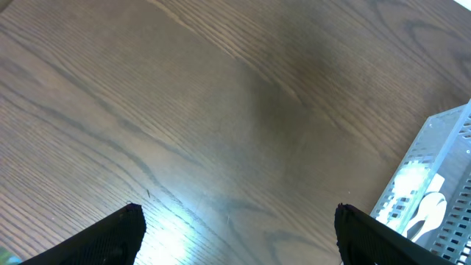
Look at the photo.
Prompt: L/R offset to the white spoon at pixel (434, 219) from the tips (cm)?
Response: Roughly 31.7 centimetres right.

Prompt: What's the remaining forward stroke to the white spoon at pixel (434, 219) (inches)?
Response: About 8.2 inches along the axis.

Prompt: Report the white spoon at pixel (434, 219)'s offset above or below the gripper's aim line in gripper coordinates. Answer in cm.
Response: It's 22.0 centimetres down in the gripper's frame.

